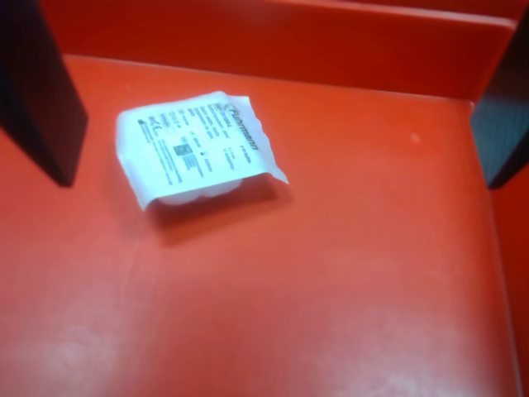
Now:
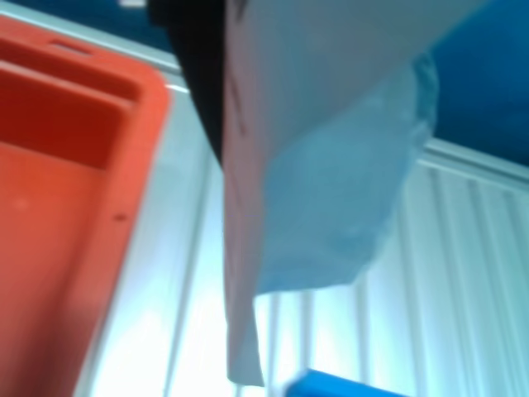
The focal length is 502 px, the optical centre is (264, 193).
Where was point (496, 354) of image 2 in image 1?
out of view
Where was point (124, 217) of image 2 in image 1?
out of view
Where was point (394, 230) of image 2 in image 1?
out of view
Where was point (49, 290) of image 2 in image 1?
[477, 208]
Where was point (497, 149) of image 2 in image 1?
out of view
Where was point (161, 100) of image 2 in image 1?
out of view
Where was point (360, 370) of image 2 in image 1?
out of view
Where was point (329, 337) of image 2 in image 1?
out of view
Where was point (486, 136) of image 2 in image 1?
out of view
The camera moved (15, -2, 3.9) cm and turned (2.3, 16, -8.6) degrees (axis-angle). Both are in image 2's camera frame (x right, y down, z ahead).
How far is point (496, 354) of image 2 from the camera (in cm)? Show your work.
Same point in image 1: out of view, so can't triangulate
Depth by eye ≈ 36.5 cm
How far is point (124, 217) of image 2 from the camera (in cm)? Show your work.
Same point in image 1: out of view, so can't triangulate
Depth by eye ≈ 22.5 cm
